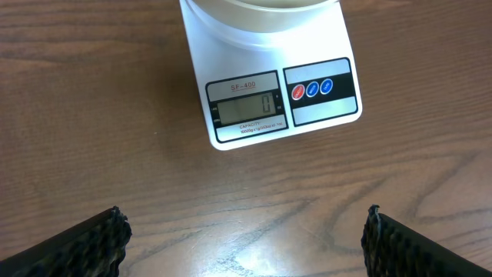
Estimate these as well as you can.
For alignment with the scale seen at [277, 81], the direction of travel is right.
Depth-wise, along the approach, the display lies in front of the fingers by 14.3 cm.
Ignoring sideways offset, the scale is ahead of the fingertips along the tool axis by 15.8 cm.
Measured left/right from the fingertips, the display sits 0.4 cm to the left.
